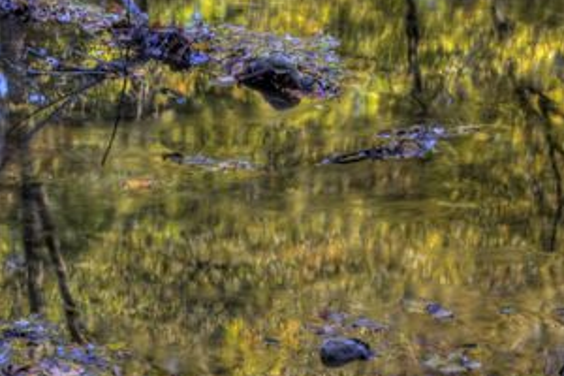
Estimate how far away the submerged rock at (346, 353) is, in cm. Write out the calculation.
Edge pixels: (319, 357), (370, 346)
Actual span ≈ 22.4 cm
Apparent span = √((370 - 319)² + (357 - 346)²) = 52 px
Focal length ≈ 1100 px
Distance from the camera = focal length · actual span / apparent span = 1100 · 22.4 / 52 = 473.8 cm
